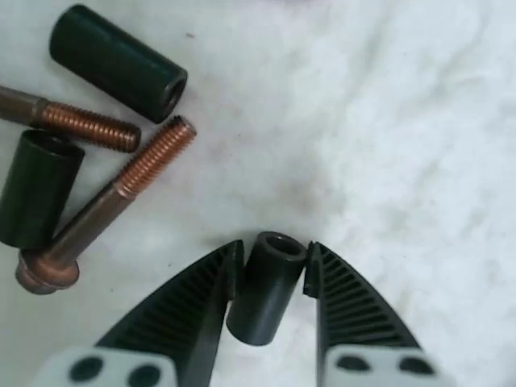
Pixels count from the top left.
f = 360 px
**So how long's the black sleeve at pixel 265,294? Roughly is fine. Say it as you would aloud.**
Four centimetres

